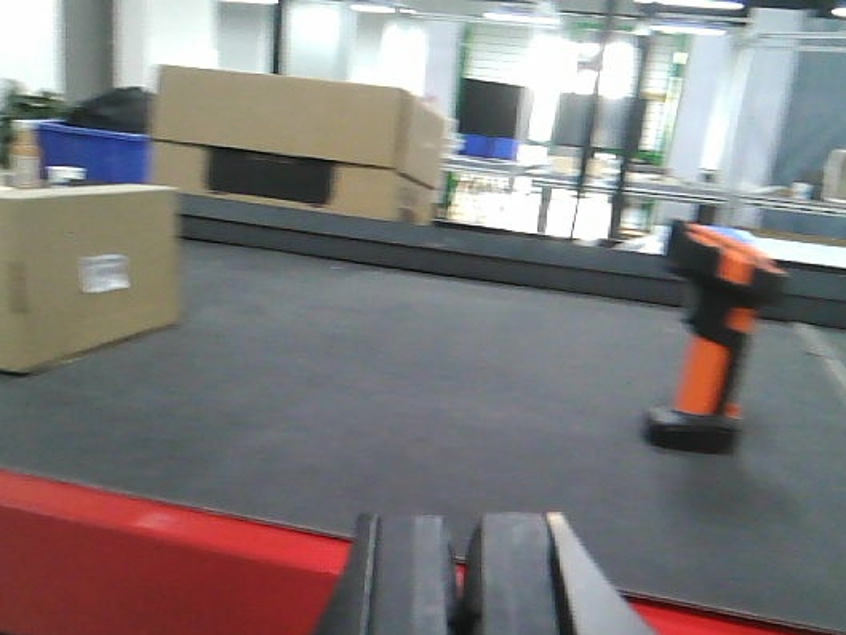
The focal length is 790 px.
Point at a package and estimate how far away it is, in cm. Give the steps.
Pixel: (71, 267)
Endpoints: (67, 188), (74, 354)
Apparent size = √((74 − 67)² + (354 − 188)²) = 166 px
Actual size ≈ 14.7 cm
Distance from the camera = focal length × actual size ÷ apparent size = 790 × 14.7 ÷ 166 = 70.0 cm
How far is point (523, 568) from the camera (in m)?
0.100
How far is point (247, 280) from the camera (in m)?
1.162
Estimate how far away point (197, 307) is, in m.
0.952
